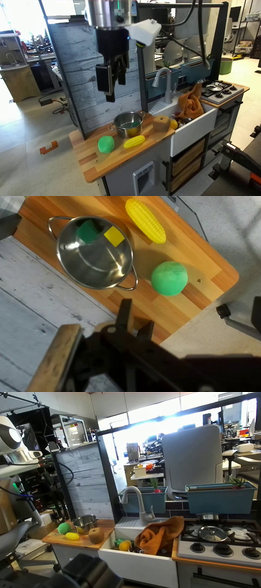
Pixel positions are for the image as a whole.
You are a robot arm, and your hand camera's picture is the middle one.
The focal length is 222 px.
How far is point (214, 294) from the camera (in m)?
0.438
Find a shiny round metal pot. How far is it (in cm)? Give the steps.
Position in the image: (92, 264)
Opposite edges: (91, 216), (94, 289)
Size in pixels = √((94 - 91)² + (289 - 216)²) = 73 px
Actual size ≈ 13.0 cm
Distance from the camera = focal length × actual size / size in pixels = 222 × 13.0 / 73 = 39.5 cm
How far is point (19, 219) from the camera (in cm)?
41.1
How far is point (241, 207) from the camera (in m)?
0.971
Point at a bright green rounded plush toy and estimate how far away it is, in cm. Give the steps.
Position in the image: (170, 278)
Opposite edges: (151, 278), (188, 278)
Size in pixels = 188 - 151 = 37 px
Actual size ≈ 6.4 cm
Distance from the camera = focal length × actual size / size in pixels = 222 × 6.4 / 37 = 38.4 cm
